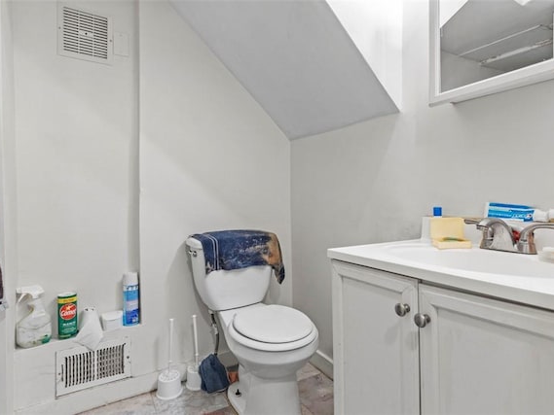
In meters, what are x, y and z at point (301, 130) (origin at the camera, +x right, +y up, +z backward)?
(0.15, 0.47, -1.99)

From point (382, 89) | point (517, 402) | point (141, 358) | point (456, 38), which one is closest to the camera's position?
point (517, 402)

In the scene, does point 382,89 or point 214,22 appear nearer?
point 382,89

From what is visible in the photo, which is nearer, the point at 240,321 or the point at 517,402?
the point at 517,402

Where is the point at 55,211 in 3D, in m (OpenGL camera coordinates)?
(-1.08, -0.02, -1.60)

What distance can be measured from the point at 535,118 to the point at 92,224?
1.91m

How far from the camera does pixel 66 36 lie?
5.30 feet

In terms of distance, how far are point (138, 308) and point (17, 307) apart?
513mm

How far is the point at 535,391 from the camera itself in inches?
22.7

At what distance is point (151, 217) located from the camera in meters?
1.74

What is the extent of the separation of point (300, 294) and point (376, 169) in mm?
984

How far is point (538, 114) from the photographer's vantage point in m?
0.96

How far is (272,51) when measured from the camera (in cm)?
165

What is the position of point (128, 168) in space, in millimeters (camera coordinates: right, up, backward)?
(-804, 211, -1774)

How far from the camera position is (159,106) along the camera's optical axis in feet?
5.81

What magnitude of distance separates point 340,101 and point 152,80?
3.29 ft

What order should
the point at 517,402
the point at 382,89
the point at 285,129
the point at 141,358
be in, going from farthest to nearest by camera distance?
the point at 285,129
the point at 141,358
the point at 382,89
the point at 517,402

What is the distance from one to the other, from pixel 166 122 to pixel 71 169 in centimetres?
52

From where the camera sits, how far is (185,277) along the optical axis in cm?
184

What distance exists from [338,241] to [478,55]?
3.40ft

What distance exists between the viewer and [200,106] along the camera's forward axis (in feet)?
6.21

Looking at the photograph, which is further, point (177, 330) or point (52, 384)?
point (177, 330)

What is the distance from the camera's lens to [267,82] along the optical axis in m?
1.86
